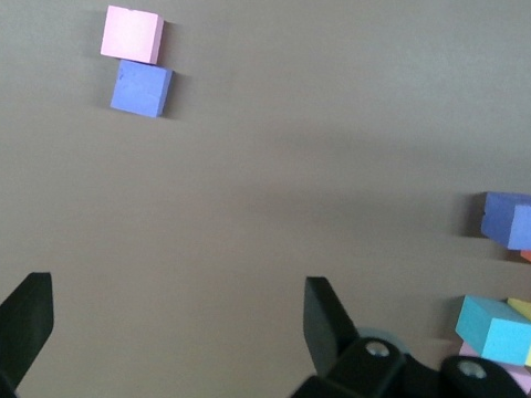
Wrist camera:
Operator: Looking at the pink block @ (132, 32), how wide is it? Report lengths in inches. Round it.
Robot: 3 inches
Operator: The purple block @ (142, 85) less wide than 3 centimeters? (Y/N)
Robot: N
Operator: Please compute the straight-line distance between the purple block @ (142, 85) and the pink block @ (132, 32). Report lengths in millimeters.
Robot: 65 millimeters
